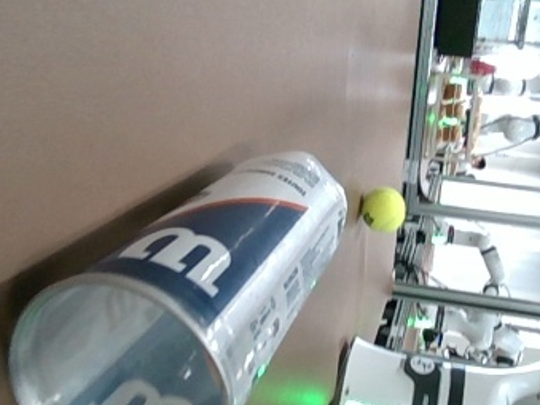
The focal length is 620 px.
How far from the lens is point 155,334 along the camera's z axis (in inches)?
8.63

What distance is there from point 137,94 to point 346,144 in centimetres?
50.0

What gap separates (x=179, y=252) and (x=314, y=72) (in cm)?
36.1

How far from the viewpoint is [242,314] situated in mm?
226

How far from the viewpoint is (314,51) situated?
1.769 feet

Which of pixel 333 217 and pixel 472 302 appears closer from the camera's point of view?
pixel 333 217

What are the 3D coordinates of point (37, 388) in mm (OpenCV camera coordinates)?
(-77, 62, 213)

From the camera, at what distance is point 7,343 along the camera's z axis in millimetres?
206

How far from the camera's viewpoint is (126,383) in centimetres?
22.2

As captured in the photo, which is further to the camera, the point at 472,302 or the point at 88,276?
the point at 472,302

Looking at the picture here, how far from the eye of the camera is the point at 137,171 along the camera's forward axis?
0.275m

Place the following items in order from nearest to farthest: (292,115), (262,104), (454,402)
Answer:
(262,104) < (292,115) < (454,402)

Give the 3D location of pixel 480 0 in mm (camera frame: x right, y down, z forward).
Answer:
(671, -643, 1924)

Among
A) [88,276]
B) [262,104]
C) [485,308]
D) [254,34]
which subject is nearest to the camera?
[88,276]

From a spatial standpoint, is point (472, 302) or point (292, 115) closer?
point (292, 115)

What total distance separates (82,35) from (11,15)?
0.035 m

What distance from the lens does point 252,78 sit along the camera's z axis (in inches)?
15.73

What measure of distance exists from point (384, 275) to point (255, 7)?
106.8 cm

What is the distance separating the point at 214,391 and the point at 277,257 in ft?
0.233

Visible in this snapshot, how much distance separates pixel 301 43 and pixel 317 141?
114 mm

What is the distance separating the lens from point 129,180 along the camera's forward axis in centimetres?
27.0

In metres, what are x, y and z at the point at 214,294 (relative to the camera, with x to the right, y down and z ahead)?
(-0.019, 0.032, 0.218)

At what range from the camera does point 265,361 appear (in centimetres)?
24.4
